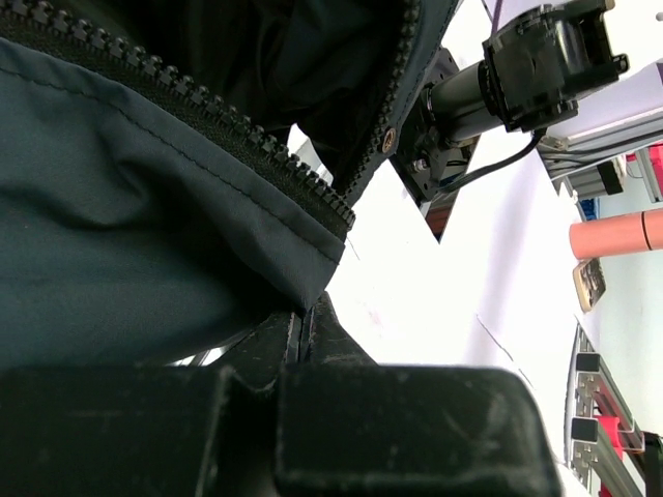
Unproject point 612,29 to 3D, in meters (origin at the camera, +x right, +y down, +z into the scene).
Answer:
(0.209, -0.162, 0.292)

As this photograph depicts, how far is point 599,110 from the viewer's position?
0.61 meters

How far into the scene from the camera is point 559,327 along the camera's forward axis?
1.970ft

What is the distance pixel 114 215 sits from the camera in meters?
0.10

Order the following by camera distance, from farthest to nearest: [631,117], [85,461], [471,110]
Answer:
[631,117], [471,110], [85,461]

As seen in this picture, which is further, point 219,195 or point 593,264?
point 593,264

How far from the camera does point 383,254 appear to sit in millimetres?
323

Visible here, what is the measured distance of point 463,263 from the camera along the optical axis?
42.5 centimetres

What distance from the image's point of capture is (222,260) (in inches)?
4.65

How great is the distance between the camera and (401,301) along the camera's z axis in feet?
1.09

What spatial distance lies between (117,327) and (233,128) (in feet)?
0.20

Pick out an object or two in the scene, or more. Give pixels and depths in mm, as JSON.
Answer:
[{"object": "zipper teeth", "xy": [207, 112], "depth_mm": 96}]

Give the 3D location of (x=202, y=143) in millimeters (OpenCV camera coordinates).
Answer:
(-29, -26, 97)

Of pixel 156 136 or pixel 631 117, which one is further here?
pixel 631 117

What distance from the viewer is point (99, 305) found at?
0.10 meters

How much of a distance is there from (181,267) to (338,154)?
0.07 m

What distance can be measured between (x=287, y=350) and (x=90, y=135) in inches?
2.75

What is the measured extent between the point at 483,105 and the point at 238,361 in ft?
1.16
